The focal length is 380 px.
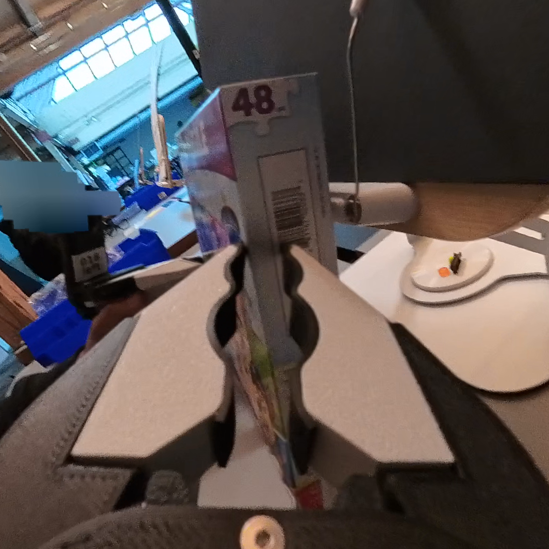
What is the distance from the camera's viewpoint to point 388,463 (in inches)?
2.48

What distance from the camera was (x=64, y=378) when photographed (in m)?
0.077

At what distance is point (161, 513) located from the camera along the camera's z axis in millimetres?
52

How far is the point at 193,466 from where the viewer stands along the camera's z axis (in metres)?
0.070

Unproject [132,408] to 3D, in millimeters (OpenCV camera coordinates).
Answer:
(-27, 26, 71)

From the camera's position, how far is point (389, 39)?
0.452ft

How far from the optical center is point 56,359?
0.640 meters

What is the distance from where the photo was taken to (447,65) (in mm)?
118

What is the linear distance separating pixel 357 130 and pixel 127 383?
0.466 feet

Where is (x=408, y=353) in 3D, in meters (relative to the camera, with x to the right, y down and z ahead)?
(0.030, 0.018, 0.085)

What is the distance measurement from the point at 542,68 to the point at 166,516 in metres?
0.123

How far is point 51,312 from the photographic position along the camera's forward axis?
24.37 inches

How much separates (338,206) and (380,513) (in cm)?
13.3

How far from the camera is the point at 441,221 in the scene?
0.146 m

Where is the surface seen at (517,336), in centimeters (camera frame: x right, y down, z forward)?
(14.8, 3.9, 23.4)
